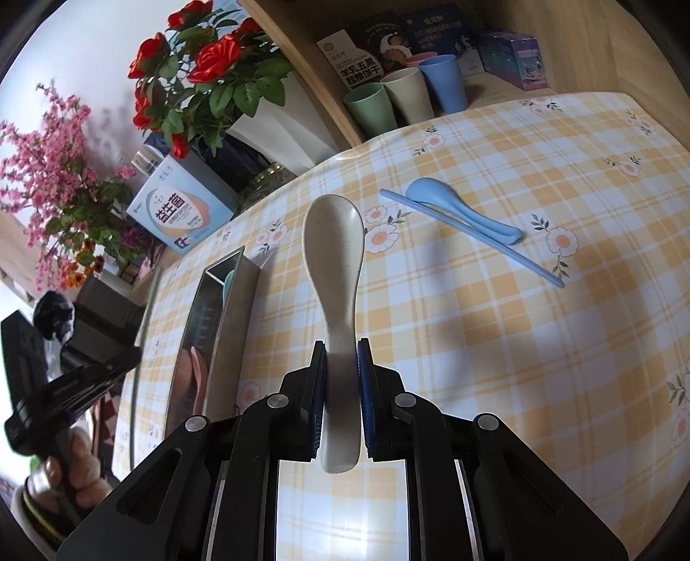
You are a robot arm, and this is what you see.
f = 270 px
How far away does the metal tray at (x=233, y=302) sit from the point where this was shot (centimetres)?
around 29.0 centimetres
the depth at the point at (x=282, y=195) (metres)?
around 0.438 metres
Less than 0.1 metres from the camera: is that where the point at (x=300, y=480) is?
no
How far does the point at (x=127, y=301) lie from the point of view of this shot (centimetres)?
around 73.0 centimetres
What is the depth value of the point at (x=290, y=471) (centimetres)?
around 18.0 centimetres
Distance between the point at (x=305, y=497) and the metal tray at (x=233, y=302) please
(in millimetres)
around 218 millimetres
